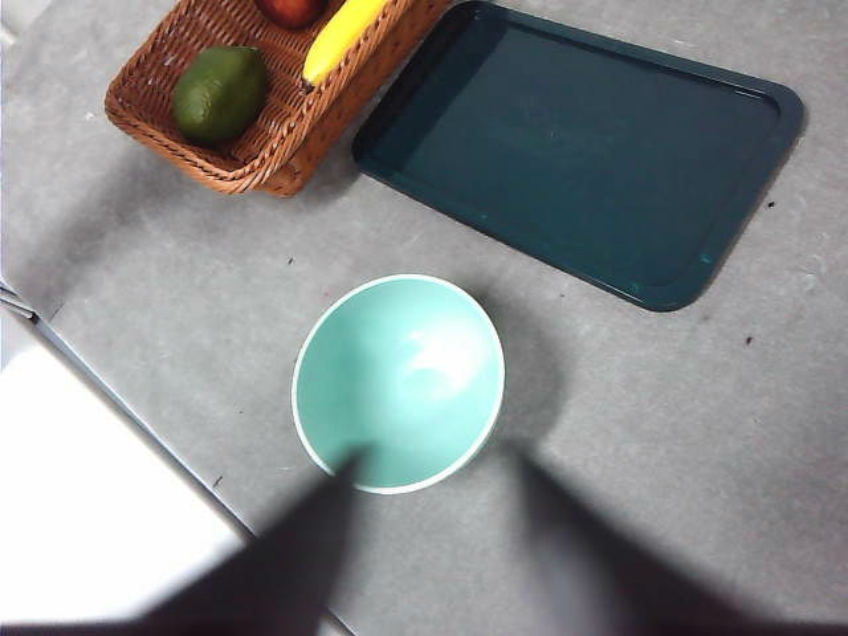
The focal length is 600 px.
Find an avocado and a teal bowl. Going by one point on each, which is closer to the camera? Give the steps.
Avocado: at (219, 93), depth ≈ 45.8 cm
Teal bowl: at (399, 382), depth ≈ 37.5 cm
Depths: 37.5 < 45.8
Closer to the camera: teal bowl
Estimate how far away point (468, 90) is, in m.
0.442
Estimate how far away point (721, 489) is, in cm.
30.3
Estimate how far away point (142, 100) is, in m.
0.480
